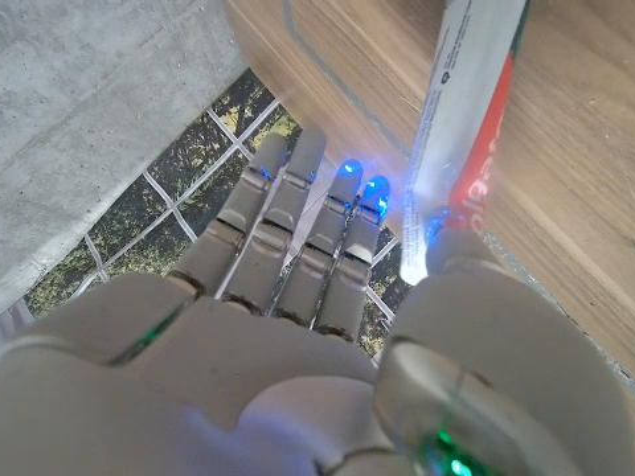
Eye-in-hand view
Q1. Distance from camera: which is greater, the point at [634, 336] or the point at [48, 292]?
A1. the point at [48, 292]

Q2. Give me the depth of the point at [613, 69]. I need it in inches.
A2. 5.7 in

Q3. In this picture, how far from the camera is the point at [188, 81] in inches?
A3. 23.8 in

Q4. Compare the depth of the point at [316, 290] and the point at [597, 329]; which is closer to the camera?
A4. the point at [316, 290]

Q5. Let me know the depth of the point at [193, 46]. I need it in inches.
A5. 22.1 in

